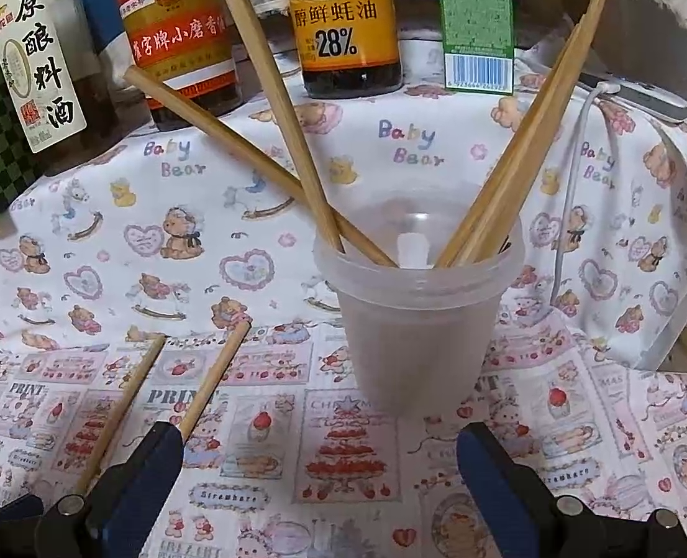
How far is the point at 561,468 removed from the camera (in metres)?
0.156

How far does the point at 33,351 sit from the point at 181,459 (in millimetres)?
312

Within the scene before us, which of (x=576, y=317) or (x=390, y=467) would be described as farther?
(x=576, y=317)

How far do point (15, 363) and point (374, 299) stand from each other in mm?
361

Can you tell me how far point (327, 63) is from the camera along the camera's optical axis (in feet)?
0.605

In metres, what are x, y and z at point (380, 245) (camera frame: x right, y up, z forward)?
(0.022, 0.020, 0.226)

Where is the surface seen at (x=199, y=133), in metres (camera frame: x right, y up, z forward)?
(-0.077, 0.082, 0.189)

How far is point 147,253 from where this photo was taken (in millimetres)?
227

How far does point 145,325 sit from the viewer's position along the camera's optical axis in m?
0.266

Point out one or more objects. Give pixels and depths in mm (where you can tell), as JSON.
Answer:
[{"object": "white cable", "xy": [576, 164]}, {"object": "translucent plastic cup", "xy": [417, 325], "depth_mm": 147}, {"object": "green carton", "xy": [476, 9]}]

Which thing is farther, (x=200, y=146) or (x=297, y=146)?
(x=200, y=146)

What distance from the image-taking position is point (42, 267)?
0.225m

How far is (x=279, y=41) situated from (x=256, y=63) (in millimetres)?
170

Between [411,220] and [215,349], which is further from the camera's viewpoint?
[215,349]

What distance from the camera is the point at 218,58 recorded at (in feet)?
0.644

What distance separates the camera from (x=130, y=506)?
6.5 cm

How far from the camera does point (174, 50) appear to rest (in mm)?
176

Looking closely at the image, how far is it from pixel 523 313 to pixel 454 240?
0.111 m
